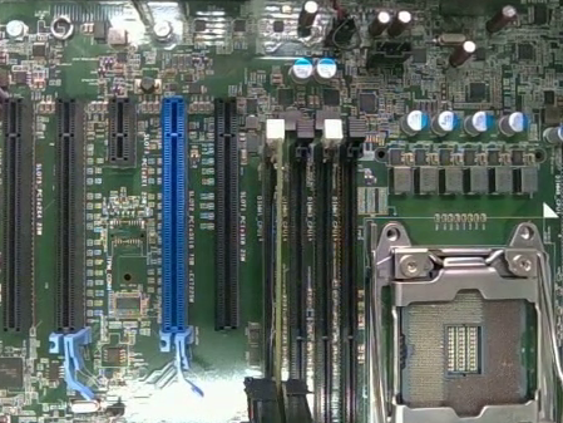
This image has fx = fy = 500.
Operator: Give me the range from the camera to the spot at (245, 300). Give it in meters. Just the number.
Robot: 0.197
Operator: Can you tell how far the spot at (277, 124) is from the camera (meters)? Just the number.
Robot: 0.182
Operator: The spot at (287, 45) is how far from the camera (meters)? Just the number.
Robot: 0.201
Operator: Depth of the spot at (562, 176) from the viewer (meters)? Just the number.
Robot: 0.210
